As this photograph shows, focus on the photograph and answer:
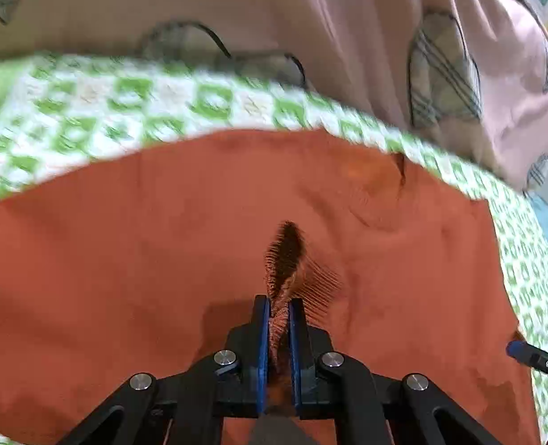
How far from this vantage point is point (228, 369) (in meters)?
0.071

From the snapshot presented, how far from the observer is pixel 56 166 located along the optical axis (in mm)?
134

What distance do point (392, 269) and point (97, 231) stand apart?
0.674 ft

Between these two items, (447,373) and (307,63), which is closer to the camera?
(447,373)

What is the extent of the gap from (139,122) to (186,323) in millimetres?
138

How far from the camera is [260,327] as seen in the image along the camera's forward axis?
9.3 centimetres

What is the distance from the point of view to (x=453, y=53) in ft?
0.766

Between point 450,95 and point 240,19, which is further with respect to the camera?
point 450,95

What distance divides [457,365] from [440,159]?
0.923 ft

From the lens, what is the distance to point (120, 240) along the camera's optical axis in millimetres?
133

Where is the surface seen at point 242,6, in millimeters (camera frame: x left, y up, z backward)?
(28, 184, -178)

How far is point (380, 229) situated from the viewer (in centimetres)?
20.9

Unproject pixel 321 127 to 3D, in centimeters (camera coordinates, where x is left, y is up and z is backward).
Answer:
(-4.0, 8.0, -21.9)

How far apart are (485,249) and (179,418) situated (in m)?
0.340

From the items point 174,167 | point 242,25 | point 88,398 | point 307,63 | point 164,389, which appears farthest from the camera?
point 307,63

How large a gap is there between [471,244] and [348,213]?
17.7 cm

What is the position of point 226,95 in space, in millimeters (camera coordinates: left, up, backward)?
(41, 108, -212)

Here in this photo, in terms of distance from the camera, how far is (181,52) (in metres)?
0.204

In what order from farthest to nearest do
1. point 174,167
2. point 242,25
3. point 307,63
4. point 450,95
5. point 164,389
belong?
point 450,95 > point 307,63 > point 242,25 > point 174,167 > point 164,389

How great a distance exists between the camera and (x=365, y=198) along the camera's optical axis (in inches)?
8.28

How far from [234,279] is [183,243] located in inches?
1.36

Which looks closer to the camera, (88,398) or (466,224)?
(88,398)

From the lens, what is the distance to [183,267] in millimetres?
141
